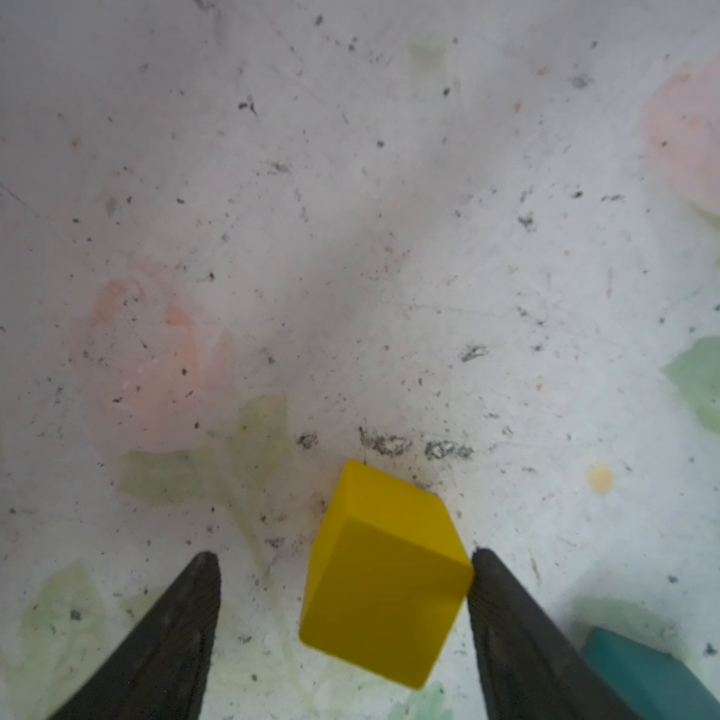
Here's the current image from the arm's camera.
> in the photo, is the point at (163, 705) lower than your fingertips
Yes
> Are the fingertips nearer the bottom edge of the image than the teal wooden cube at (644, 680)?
No
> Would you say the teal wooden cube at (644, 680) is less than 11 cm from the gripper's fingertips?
Yes
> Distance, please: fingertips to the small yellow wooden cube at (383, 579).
0.5 in
